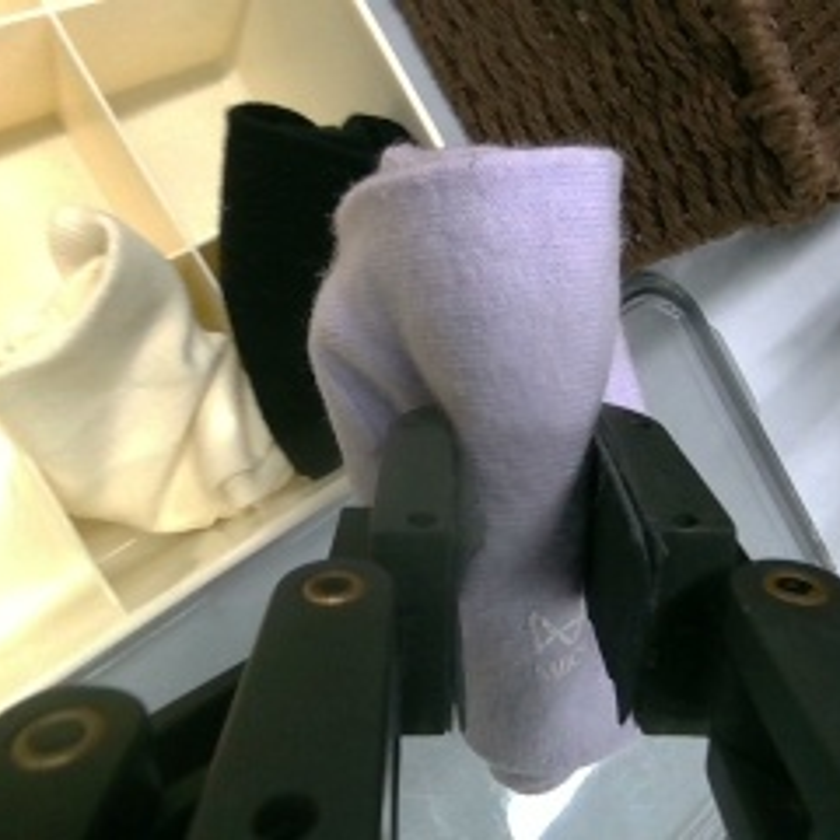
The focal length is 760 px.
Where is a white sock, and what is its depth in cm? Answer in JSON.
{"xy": [113, 383], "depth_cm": 16.1}
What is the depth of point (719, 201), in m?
0.207
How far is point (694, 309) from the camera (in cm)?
31.3
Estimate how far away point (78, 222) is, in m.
0.155
